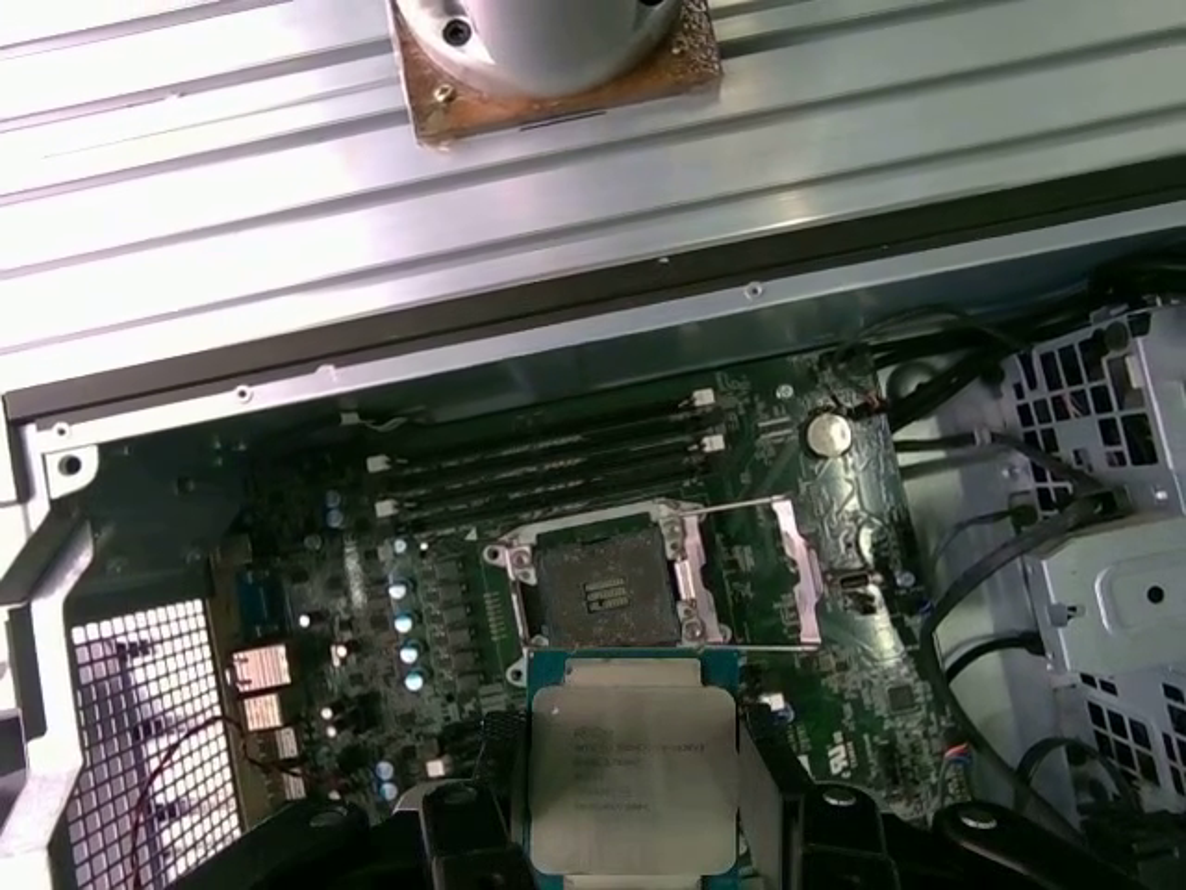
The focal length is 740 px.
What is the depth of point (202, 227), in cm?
36.7
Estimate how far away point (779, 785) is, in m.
0.117
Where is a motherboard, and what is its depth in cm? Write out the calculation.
Pixel: (718, 508)
Opposite edges: (238, 586), (920, 586)
Span in the image = 920 - 238 = 682 px
Physical span ≈ 30.8 cm
Depth = focal length * physical span / span in the image = 740 * 30.8 / 682 = 33.4 cm
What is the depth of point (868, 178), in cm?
36.3
